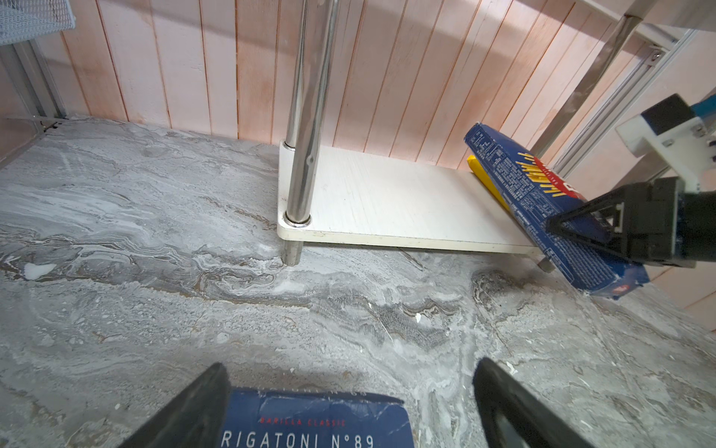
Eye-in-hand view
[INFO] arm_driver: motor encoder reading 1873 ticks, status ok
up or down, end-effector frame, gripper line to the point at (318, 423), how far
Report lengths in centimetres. down 7.7 centimeters
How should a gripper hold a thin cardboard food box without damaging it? Gently, without crushing the cardboard.
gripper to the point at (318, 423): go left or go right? left
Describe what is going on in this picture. A robot gripper on the right is holding a tilted blue package by a white shelf with metal posts. Another blue package, marked as rigatoni, is at the bottom of the view between two blurry dark fingers. The surface has a grey marble pattern, and the wall behind is made of pale pinkish wooden planks.
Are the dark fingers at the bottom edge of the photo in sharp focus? No, they are blurry.
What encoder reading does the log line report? 1873 ticks
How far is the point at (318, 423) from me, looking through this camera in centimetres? approx. 15.1 centimeters
